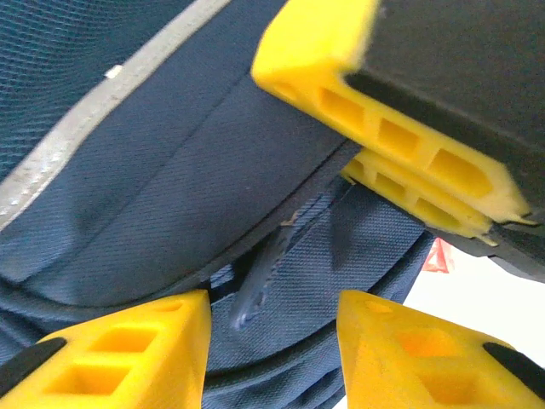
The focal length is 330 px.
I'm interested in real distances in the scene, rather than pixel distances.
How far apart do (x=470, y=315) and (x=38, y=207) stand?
35.4cm

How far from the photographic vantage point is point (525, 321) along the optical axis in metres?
0.341

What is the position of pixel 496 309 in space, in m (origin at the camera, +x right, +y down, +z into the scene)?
(0.224, 0.106, 0.328)

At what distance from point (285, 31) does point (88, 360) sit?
7.1cm

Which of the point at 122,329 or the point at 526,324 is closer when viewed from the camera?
the point at 122,329

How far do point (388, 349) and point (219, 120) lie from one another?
0.215 ft

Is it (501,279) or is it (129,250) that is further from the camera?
(501,279)

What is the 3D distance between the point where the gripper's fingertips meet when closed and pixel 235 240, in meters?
0.024

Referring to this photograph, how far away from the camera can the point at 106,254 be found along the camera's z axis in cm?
8.8

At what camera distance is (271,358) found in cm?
10.6

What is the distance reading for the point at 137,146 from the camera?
0.291 feet

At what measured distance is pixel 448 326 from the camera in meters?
0.070

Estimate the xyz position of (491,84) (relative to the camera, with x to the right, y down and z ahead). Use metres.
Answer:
(0.027, -0.015, 0.041)

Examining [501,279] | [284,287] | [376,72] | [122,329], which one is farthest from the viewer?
[501,279]

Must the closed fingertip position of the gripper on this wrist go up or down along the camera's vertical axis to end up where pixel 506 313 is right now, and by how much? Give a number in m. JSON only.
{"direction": "down", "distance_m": 0.082}

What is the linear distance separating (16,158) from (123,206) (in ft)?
0.107

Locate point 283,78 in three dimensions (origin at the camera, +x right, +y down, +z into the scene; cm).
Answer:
(0.2, -2.3, 6.0)

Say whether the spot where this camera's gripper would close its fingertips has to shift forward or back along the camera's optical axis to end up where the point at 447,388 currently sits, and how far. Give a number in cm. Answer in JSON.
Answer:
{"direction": "back", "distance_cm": 3.6}

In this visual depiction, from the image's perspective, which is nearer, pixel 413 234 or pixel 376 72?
pixel 376 72

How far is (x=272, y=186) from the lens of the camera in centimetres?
8.4

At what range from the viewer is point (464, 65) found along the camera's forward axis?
1.66 inches

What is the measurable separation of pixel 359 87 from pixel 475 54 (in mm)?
15

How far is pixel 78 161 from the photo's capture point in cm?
9.0

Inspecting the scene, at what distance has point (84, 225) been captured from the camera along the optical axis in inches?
3.48

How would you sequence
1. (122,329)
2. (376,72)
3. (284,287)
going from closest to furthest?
(376,72) < (122,329) < (284,287)

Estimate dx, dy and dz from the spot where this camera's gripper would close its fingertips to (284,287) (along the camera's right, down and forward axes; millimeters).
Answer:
(3, -4, 6)

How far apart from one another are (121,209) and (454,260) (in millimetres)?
309
